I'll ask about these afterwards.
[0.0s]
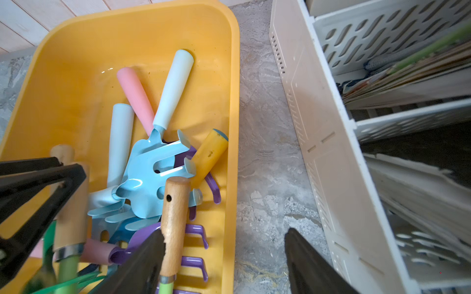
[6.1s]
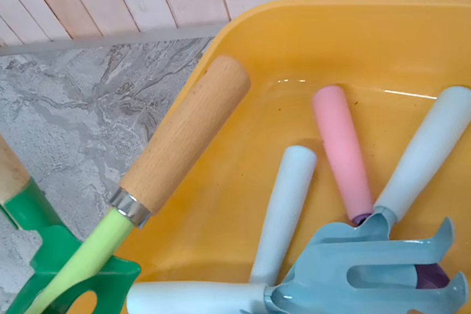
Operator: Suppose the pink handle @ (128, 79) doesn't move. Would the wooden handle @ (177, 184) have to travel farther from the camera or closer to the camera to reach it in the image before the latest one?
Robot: farther
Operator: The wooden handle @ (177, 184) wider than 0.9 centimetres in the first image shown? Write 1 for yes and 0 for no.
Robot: 1
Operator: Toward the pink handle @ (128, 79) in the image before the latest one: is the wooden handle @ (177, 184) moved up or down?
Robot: up
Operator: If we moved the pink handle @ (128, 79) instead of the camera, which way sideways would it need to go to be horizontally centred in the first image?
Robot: right
